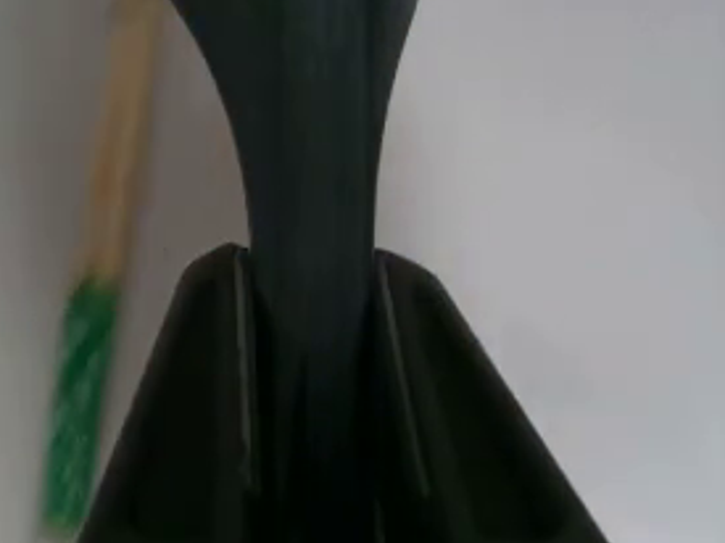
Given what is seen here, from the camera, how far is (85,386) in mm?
238

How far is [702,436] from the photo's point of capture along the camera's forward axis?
0.27m

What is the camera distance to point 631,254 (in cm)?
27.9

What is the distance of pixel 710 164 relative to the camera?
283mm

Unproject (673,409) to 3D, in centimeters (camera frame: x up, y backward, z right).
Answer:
(-4.2, -27.4, 9.3)

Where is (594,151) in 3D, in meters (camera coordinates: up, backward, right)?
(0.036, -0.275, 0.069)

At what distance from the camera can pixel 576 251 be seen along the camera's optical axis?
0.28 meters

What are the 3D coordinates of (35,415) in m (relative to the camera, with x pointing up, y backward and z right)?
(-0.043, -0.244, -0.097)

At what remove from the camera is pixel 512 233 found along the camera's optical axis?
0.900ft

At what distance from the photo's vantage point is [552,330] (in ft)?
0.90

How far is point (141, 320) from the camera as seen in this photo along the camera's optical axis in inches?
9.66

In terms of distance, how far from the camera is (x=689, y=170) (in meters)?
0.28
